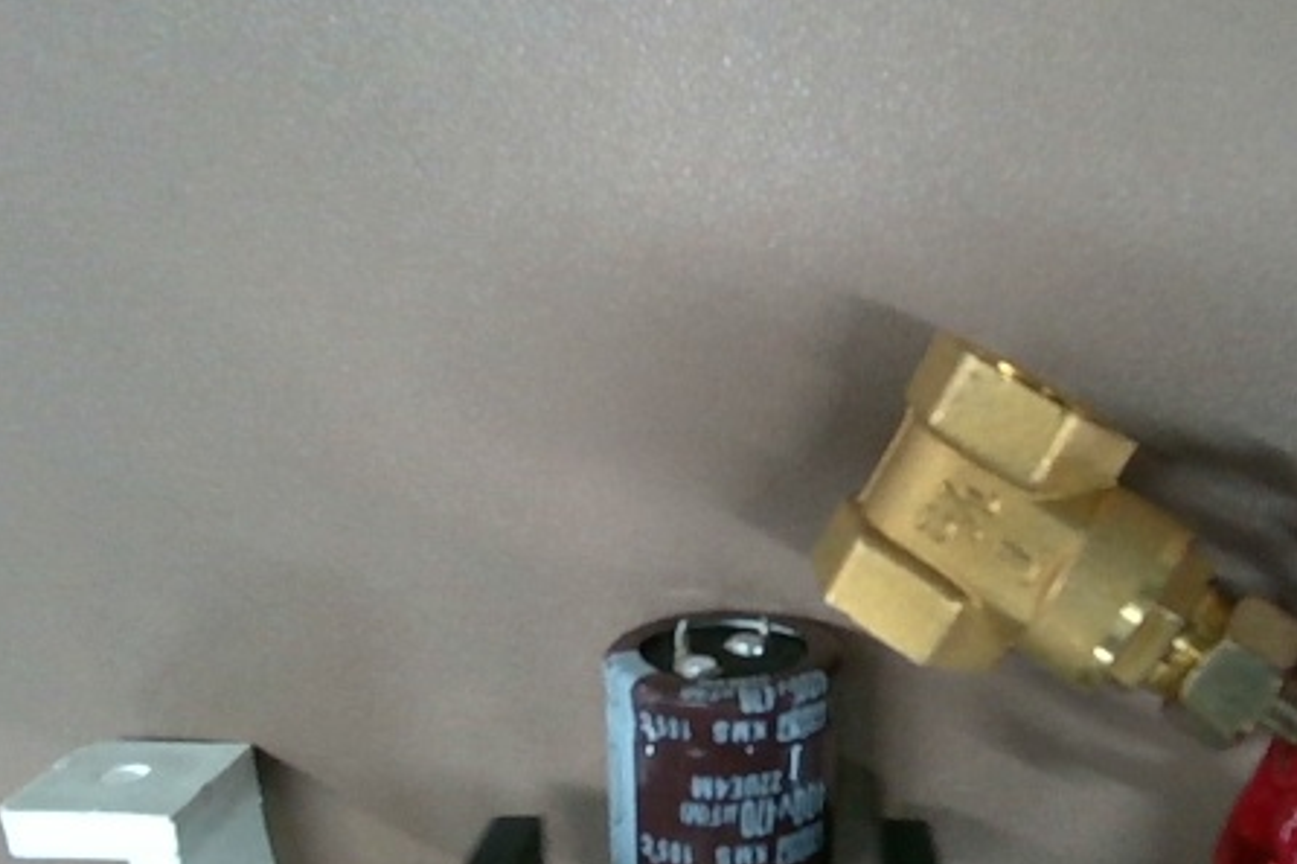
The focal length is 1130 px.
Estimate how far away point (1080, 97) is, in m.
0.136
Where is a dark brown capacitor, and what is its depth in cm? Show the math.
Location: (725, 816)
Edges: (609, 823), (833, 823)
Apparent size = 833 − 609 = 224 px
Physical size ≈ 2.8 cm
Depth = focal length × physical size / apparent size = 1130 × 2.8 / 224 = 14.1 cm
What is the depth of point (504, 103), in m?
0.146
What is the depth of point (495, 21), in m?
0.144
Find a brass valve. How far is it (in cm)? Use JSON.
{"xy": [1001, 539], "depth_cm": 12.7}
